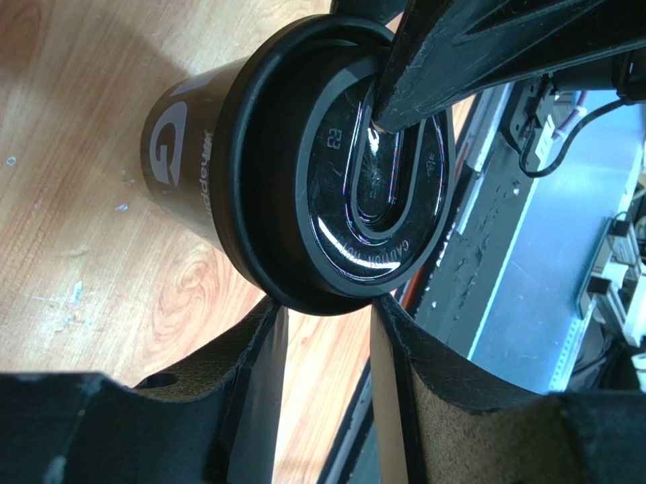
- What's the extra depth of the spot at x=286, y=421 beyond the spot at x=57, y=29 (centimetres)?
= 12.6
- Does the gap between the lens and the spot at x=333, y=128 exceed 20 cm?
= no
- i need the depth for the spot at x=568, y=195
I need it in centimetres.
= 55.1
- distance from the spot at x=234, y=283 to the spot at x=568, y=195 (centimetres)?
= 49.1
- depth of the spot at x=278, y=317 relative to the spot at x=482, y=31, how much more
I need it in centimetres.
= 2.3
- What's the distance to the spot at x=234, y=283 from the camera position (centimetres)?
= 22.6
